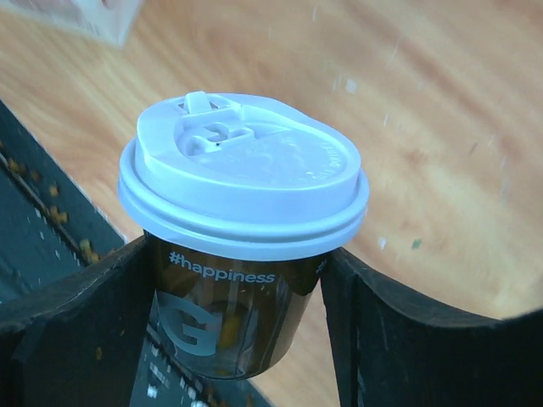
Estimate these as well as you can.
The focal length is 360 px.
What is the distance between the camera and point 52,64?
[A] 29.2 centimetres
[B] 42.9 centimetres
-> [A]
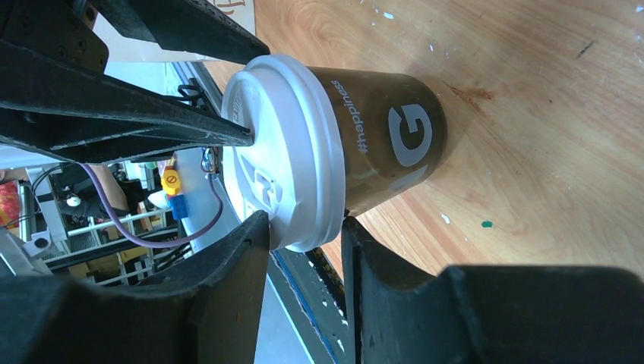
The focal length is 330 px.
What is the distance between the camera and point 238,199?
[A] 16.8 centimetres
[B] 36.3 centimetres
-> [A]
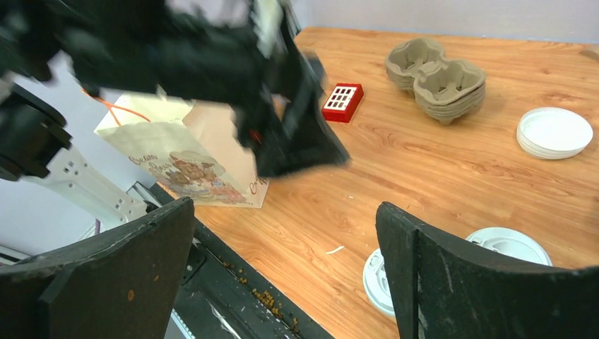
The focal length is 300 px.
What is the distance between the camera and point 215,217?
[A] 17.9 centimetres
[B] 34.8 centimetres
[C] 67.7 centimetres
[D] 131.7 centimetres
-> [C]
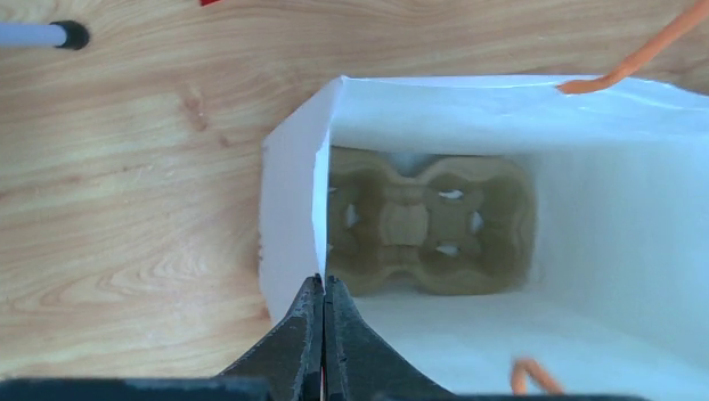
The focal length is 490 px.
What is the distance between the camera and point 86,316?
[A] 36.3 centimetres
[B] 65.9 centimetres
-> [A]
